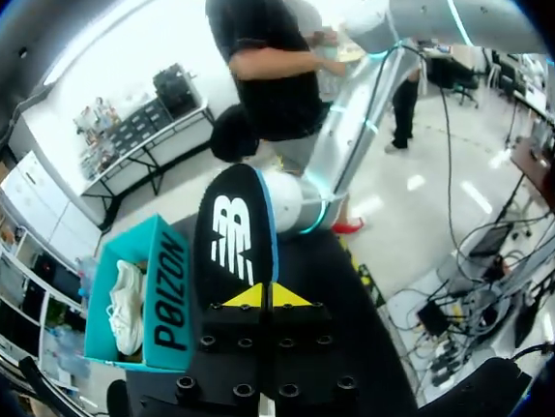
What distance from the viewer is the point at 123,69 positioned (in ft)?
5.099

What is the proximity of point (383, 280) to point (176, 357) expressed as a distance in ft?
3.654

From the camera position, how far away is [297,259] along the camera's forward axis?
1.572ft

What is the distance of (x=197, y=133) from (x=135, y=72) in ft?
4.213

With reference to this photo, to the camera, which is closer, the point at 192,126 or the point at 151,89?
the point at 151,89

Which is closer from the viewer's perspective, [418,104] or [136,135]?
[136,135]

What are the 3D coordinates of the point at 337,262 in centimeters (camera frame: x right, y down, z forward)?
(13.9, 12.4, 44.4)

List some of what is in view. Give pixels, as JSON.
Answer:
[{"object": "insole", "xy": [236, 228]}]

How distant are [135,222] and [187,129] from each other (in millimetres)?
1437

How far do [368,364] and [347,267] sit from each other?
0.225m

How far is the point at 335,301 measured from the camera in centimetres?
38.6

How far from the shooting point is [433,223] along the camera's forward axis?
3.751ft

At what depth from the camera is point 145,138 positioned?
6.532 feet

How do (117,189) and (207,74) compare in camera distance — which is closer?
(207,74)

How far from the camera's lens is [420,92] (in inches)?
93.01

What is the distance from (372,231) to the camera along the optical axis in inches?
50.54

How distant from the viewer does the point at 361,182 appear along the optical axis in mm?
1620

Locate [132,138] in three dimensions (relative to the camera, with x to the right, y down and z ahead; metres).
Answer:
(-1.758, -0.853, 1.935)
